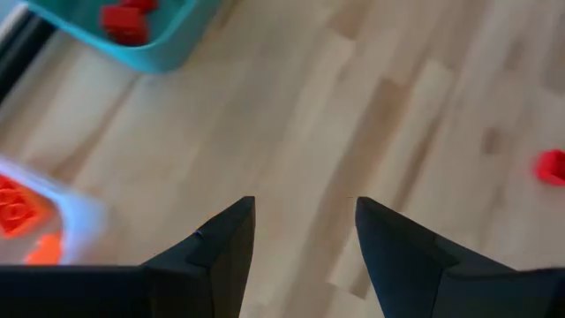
Q1. depth of point [314, 171]
A1. about 11.7in

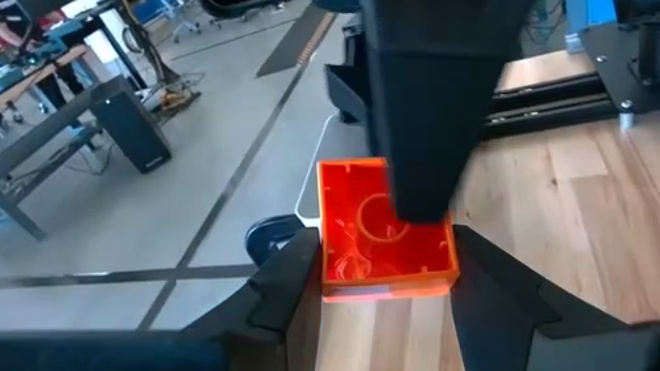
Q2. depth of point [579, 79]
A2. about 18.8in

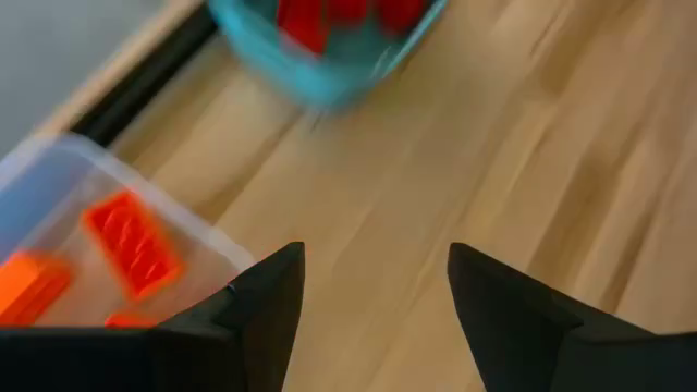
Q3. depth of point [486, 78]
A3. about 12.4in

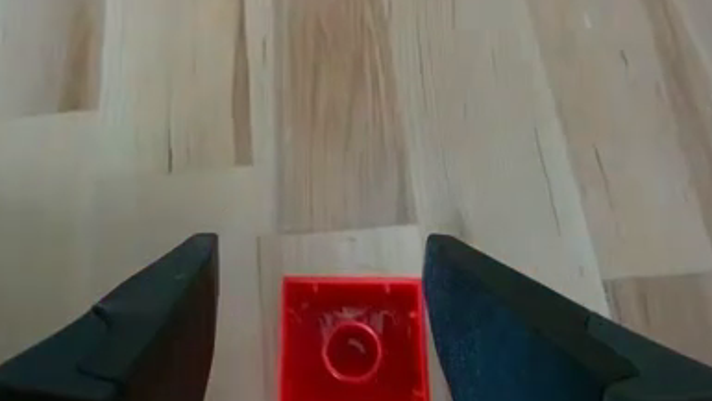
Q4. depth of point [587, 243]
A4. about 6.5in

